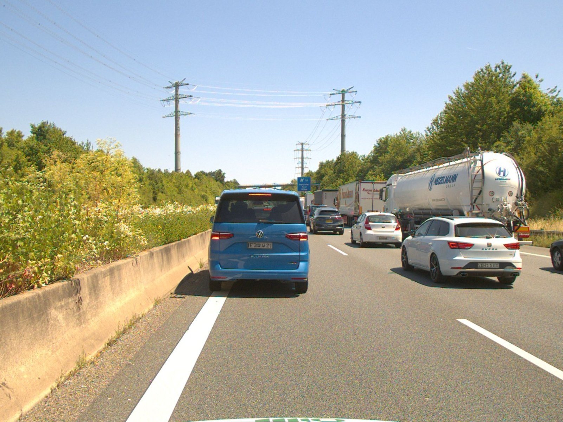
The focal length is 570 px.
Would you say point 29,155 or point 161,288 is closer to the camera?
point 161,288

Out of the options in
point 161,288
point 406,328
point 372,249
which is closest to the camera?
point 406,328

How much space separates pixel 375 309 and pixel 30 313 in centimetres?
563

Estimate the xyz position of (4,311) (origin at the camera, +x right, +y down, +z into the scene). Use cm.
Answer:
(-207, 71, 421)

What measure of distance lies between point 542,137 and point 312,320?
46110 millimetres

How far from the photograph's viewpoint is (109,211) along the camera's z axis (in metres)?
8.16

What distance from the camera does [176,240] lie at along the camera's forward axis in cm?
1222

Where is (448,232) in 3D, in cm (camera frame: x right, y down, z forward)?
(367, 47, 1263)

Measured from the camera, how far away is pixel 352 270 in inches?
587

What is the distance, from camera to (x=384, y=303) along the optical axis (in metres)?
9.57

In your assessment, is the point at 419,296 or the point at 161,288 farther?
the point at 419,296

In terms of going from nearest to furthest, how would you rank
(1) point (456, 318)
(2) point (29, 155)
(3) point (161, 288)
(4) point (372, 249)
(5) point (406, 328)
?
(5) point (406, 328) → (1) point (456, 318) → (3) point (161, 288) → (4) point (372, 249) → (2) point (29, 155)

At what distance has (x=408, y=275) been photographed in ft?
45.6

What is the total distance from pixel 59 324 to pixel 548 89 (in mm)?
61320

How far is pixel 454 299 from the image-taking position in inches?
397

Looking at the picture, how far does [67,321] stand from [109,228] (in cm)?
275

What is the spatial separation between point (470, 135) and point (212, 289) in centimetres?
5067

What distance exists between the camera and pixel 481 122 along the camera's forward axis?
57660 mm

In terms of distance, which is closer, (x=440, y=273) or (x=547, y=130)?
(x=440, y=273)

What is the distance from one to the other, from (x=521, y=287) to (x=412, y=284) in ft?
7.20

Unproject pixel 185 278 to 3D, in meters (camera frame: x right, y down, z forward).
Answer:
(-2.03, 1.36, 12.00)

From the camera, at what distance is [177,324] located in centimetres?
756

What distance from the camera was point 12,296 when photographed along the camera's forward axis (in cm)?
471
